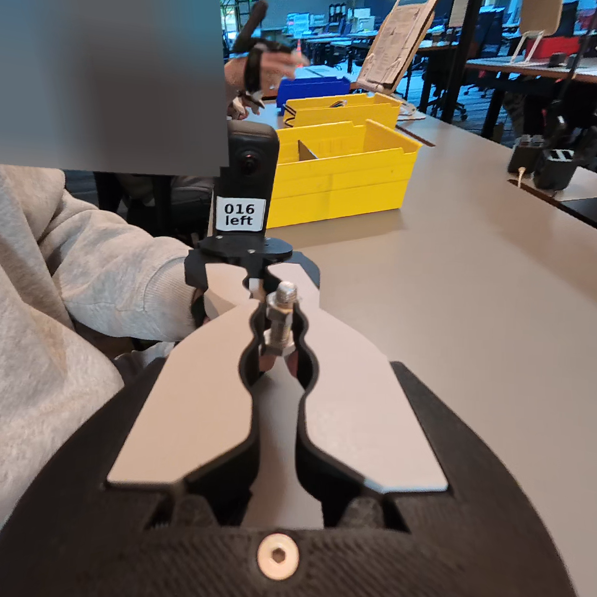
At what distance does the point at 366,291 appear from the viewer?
0.423 meters

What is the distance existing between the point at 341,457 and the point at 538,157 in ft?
2.689

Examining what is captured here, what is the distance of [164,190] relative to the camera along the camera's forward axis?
0.961 metres

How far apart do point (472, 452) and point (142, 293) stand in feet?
0.969

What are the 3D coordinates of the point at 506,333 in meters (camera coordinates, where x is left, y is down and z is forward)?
(-0.211, 0.038, 0.357)

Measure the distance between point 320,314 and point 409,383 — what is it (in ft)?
0.132

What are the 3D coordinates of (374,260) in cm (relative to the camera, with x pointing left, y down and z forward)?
(-10.2, -5.0, 47.9)

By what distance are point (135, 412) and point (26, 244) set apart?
0.964 ft

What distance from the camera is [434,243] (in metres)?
0.512

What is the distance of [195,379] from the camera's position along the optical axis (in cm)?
8.6

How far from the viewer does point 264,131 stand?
24.1 cm

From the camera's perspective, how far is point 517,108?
2.747m

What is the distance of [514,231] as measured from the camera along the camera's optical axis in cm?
53.2

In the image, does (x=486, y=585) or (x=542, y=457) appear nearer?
(x=486, y=585)

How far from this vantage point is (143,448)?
6.7cm

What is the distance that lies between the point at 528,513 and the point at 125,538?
70 mm

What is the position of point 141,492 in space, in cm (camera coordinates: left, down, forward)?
(3.0, 3.6, 5.9)

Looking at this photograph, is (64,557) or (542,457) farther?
(542,457)

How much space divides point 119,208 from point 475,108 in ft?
14.975

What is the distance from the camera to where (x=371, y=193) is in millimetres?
564
